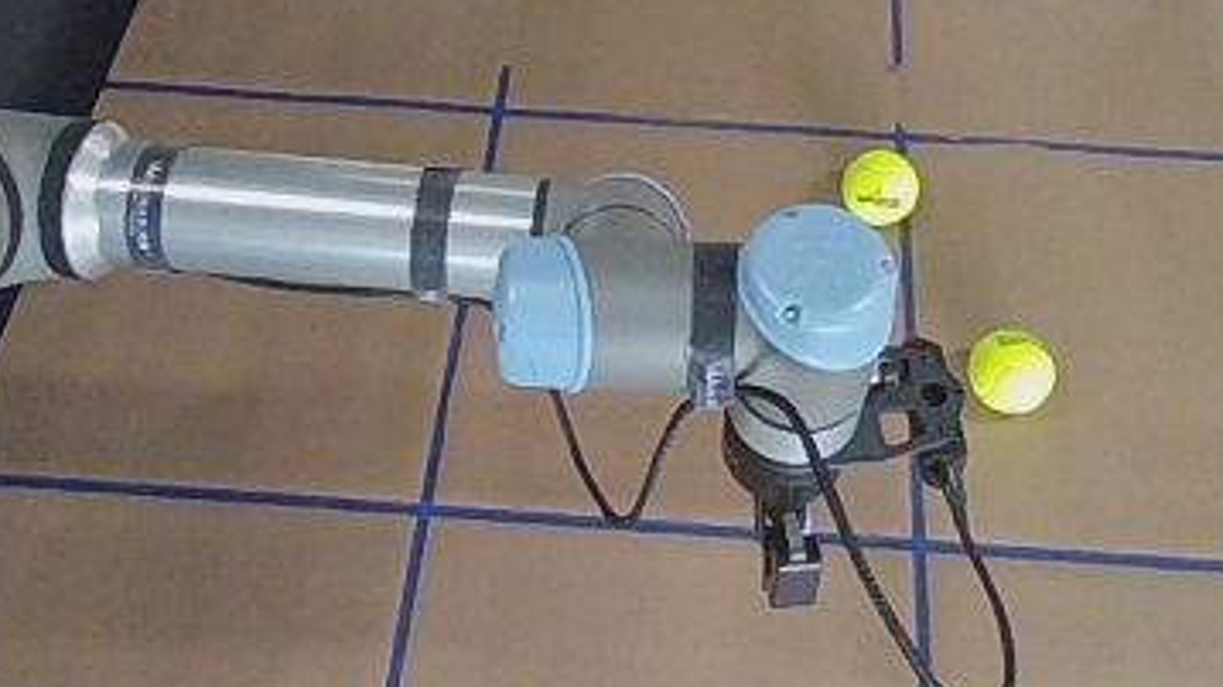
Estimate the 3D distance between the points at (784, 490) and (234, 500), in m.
0.530
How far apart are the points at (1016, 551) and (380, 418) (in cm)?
53.2
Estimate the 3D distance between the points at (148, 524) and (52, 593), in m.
0.082
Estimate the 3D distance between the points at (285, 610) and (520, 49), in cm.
58.3
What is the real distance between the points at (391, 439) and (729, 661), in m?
0.330
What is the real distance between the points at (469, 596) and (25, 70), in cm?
73.6
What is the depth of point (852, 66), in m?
1.288
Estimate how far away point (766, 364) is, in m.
0.603
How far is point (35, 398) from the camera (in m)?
1.077
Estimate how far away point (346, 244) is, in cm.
72.4
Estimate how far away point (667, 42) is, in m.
1.305
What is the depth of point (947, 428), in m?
0.712
